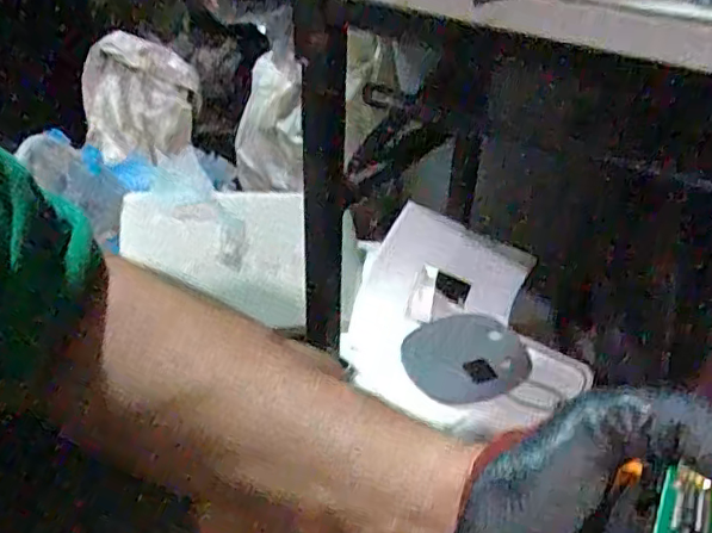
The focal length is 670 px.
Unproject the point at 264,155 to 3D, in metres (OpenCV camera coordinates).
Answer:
(-0.154, -0.186, 1.129)

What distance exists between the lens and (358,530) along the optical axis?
280mm

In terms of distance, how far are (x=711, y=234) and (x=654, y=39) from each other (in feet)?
1.128

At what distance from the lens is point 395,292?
3.502ft

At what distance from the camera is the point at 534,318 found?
1.022 meters

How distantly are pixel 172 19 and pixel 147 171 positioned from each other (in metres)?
1.186

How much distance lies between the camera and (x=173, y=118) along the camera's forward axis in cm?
127.6

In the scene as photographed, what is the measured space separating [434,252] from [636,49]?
60.3 cm

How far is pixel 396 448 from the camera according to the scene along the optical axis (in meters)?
0.281

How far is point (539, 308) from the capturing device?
1.009m

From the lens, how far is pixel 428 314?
102.8cm

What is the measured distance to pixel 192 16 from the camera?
1919 millimetres

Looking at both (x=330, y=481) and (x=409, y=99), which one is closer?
(x=330, y=481)

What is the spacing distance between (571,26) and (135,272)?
30.6cm

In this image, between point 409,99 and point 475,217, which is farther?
point 475,217

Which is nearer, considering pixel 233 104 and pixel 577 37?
pixel 577 37

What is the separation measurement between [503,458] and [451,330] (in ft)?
2.545

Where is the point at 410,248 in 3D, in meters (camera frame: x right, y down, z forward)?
(0.083, -0.027, 1.018)

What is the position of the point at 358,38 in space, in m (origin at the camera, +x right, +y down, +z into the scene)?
(0.002, -0.187, 0.553)

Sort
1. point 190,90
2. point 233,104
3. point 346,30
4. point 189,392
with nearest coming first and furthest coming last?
point 189,392 < point 346,30 < point 190,90 < point 233,104

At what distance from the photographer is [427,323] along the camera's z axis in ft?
3.394

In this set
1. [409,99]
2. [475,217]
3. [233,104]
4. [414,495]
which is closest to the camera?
[414,495]

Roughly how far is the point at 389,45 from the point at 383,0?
5.2 cm
